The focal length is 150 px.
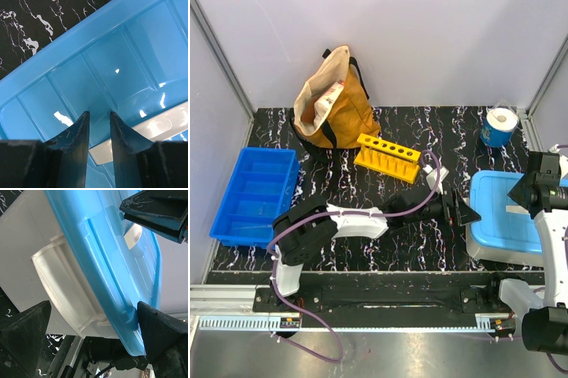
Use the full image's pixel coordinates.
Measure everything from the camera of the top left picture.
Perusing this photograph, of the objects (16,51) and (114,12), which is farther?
(16,51)

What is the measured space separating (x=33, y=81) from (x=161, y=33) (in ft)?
0.422

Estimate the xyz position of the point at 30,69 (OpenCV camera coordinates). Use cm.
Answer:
(-6.3, -2.5, 15.5)

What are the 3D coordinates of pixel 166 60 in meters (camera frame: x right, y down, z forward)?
(0.065, -0.030, 0.134)

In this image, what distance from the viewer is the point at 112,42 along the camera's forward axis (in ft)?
0.454

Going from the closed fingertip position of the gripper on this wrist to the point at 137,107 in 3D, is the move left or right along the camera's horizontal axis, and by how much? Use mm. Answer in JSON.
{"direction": "right", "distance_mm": 35}

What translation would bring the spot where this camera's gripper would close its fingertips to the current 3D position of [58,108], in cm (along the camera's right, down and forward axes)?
(-4.2, -0.5, 1.1)

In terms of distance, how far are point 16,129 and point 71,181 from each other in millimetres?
131

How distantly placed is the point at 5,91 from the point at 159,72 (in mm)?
154

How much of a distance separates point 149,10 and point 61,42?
0.269ft

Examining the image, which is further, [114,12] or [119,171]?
[114,12]

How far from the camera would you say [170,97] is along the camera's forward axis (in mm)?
137

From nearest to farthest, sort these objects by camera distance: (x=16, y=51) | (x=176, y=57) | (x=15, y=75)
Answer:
1. (x=176, y=57)
2. (x=15, y=75)
3. (x=16, y=51)

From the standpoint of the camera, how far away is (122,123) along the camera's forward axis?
107 mm

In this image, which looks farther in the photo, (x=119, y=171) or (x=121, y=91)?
(x=121, y=91)

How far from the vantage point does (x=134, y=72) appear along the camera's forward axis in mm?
140

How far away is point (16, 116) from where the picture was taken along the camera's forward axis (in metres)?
0.172

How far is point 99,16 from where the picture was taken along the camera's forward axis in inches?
5.28

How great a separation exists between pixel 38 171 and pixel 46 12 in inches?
14.04

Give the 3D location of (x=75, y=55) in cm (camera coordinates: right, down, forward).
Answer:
(-1.7, -3.6, 14.7)

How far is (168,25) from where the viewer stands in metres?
0.130

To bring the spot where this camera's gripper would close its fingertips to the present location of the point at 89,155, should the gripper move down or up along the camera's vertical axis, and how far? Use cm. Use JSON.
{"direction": "down", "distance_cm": 4.4}

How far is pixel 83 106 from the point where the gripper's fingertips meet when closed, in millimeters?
20

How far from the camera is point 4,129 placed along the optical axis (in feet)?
0.572

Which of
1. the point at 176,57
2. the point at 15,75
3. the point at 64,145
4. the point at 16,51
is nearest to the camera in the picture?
the point at 64,145

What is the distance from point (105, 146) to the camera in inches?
6.12

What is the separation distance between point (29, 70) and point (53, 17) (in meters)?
0.219
